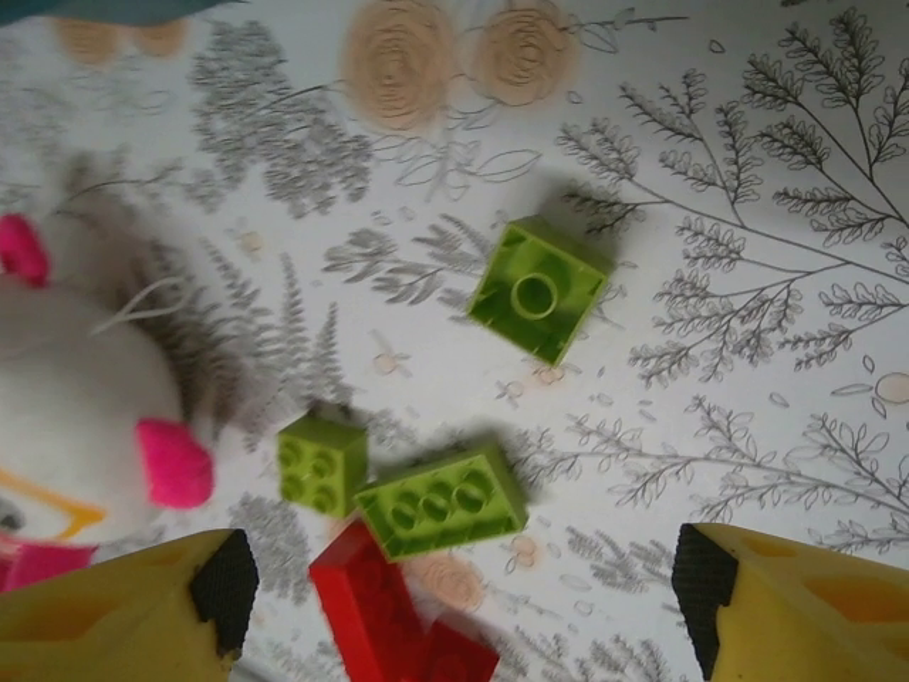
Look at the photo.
- the plain lime green brick @ 323,461 grip opening: 3.6 cm
- direct distance the red lego @ 361,588–the plain lime green brick @ 323,461: 5.4 cm
- the plain lime green brick @ 323,461 depth (from camera): 21.2 cm
